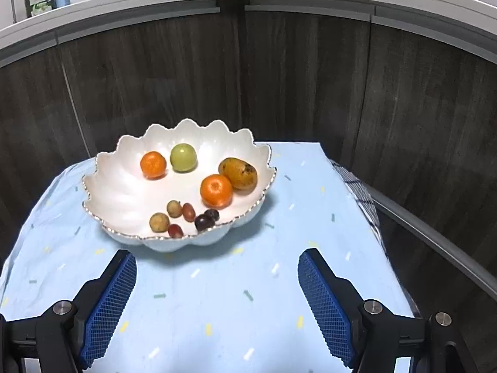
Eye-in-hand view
Between the pale blue speckled cloth at [213, 316] and the green round fruit at [183, 157], what's the distance? Use cm. Format: JSON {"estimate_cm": 26.6}
How far apart, point to point, are the white scalloped ceramic bowl at [121, 194] and the yellow-brown mango at [238, 174]? Use cm. Format: JSON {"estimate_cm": 19.1}
Does the green round fruit stretch wider than 8 cm? Format: JSON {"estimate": false}
